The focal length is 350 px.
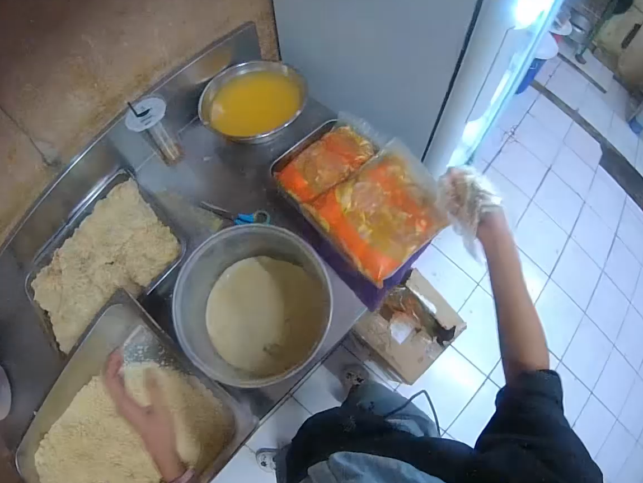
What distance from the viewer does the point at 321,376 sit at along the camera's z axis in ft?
4.223

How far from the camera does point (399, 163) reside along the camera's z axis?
59.1 centimetres

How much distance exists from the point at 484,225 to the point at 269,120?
23.03 inches

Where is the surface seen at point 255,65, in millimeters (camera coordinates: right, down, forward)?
(-141, -372, 654)

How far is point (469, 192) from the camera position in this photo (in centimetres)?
45.7

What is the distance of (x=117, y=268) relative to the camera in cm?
58.5

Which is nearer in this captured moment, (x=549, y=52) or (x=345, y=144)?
(x=345, y=144)

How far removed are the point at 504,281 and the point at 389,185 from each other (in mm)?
258

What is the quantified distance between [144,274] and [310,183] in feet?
1.137

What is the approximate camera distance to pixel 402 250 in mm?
553

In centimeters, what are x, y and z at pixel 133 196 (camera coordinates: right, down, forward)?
(-38.1, -9.2, 62.2)

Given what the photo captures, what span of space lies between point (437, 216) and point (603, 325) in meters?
1.541

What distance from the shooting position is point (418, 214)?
55.7cm

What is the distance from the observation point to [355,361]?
4.203 feet

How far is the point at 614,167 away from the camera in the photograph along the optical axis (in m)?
1.652

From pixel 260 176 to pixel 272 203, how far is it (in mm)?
106

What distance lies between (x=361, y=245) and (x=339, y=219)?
0.057 meters

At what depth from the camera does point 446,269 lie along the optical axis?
1407 millimetres

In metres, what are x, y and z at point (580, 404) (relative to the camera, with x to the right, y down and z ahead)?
(1.265, 0.797, 1.188)
